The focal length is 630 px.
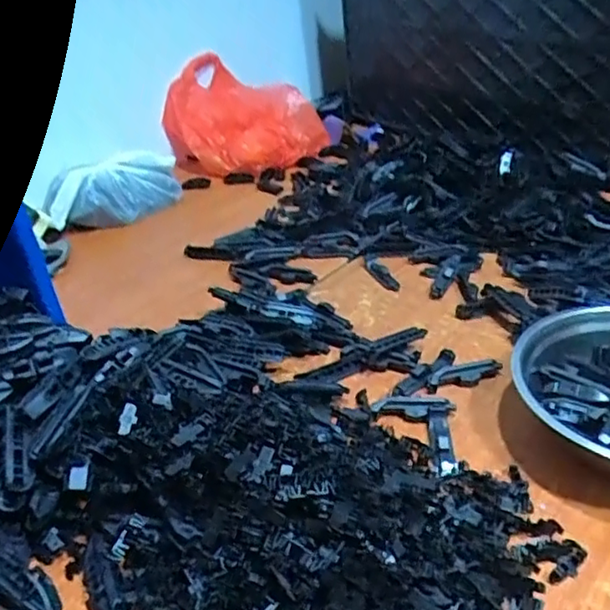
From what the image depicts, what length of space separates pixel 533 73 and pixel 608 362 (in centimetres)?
60.6

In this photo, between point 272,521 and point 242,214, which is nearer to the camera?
point 272,521

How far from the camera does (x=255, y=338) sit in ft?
2.10

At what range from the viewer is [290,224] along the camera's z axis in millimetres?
904

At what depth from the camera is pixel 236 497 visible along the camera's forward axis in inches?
16.49

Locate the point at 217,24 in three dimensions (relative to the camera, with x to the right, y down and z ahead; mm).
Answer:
(-198, -636, 1439)

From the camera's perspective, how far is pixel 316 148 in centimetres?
119.3

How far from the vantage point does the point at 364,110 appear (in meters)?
1.34

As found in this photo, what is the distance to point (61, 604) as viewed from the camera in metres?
0.43

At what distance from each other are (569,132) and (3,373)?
2.821 feet

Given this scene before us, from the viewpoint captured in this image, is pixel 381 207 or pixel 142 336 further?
pixel 381 207

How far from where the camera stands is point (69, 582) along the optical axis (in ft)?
1.50

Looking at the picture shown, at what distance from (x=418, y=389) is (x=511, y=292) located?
194 millimetres

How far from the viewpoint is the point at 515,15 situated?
1.00 meters

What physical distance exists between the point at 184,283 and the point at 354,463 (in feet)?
1.46

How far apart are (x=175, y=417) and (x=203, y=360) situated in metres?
0.14

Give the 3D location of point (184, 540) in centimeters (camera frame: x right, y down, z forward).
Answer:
(-8.5, 16.5, 44.4)

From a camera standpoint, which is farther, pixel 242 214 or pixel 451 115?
pixel 451 115

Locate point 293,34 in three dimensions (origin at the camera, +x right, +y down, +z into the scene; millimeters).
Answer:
(-24, -585, 1372)

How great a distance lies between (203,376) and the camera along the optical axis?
591 mm

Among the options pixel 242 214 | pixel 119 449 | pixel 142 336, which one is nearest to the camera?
pixel 119 449

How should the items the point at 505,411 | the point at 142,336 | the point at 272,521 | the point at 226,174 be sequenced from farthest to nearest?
the point at 226,174, the point at 142,336, the point at 505,411, the point at 272,521

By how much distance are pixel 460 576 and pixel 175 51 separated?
4.595ft
